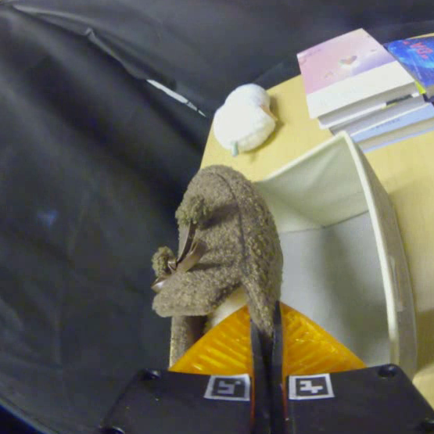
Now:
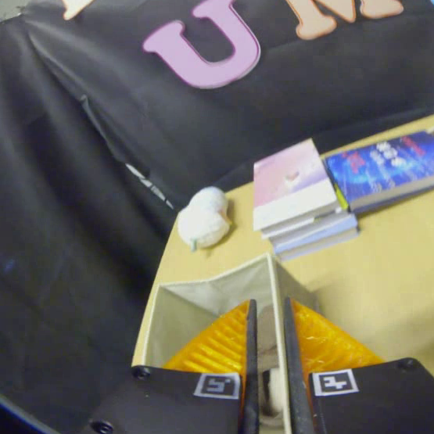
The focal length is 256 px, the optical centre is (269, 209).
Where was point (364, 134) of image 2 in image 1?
[418, 32]
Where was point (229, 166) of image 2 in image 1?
[265, 67]
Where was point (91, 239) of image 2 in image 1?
[118, 165]
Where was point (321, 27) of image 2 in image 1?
out of view
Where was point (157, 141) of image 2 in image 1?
[179, 51]
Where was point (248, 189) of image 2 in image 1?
[293, 82]
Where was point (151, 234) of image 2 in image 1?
[184, 147]
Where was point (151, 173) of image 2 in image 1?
[176, 84]
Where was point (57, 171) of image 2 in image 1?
[70, 104]
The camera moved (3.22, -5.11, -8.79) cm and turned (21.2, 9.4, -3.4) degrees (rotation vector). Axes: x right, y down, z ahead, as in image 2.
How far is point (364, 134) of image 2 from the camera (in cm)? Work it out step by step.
Match in image 1: (418, 32)
Lens distortion: too large to triangulate
Estimated depth ≈ 77.6 cm
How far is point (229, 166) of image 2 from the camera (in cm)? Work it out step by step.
Match in image 1: (265, 67)
Lens distortion: too large to triangulate
Estimated depth ≈ 87.9 cm
